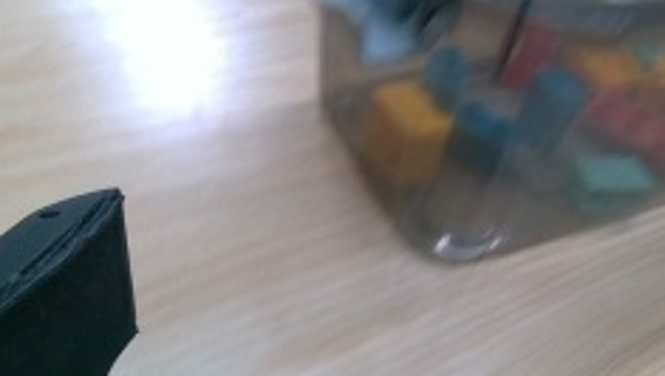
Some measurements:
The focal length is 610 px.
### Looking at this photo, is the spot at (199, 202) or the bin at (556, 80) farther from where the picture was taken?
spot at (199, 202)

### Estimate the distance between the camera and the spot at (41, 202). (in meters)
0.244

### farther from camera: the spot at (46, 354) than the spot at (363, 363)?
no

